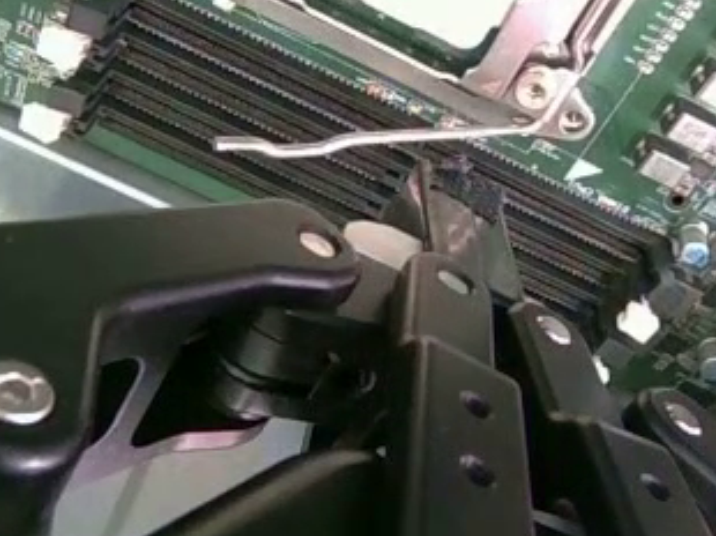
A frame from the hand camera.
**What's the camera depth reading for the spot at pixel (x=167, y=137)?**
220 mm

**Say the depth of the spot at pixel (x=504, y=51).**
187 mm

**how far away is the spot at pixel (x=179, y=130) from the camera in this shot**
219 mm

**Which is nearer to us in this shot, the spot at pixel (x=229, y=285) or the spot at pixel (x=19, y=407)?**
The spot at pixel (x=19, y=407)

